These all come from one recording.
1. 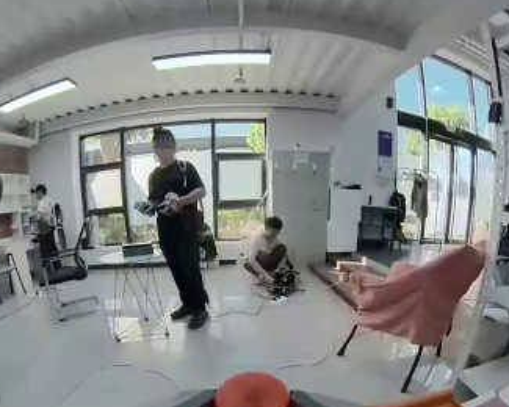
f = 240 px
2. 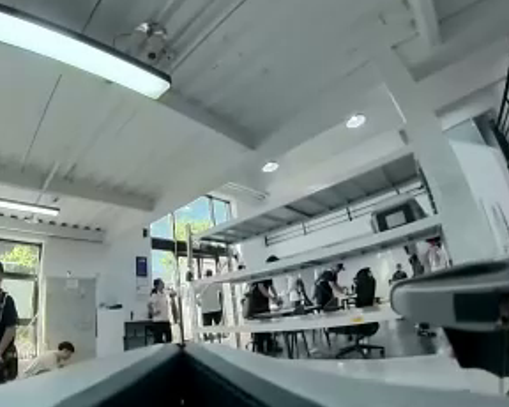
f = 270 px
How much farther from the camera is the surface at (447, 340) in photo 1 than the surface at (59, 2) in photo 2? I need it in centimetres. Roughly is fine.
34
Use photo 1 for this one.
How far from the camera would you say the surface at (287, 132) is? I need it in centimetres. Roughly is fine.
406
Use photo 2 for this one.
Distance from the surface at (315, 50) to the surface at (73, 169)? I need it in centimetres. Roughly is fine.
276
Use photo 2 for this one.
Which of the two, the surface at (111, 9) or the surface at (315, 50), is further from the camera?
surface at (315, 50)
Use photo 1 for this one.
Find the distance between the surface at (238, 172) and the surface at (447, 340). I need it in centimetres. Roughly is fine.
380
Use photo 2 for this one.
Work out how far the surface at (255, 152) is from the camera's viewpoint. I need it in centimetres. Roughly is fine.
280
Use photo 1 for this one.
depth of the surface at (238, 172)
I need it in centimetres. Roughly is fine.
429
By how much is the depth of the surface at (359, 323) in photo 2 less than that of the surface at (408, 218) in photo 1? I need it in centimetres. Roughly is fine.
278
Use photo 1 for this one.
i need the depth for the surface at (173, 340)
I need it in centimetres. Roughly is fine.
154
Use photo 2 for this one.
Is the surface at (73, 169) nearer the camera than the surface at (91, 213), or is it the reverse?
surface at (73, 169)
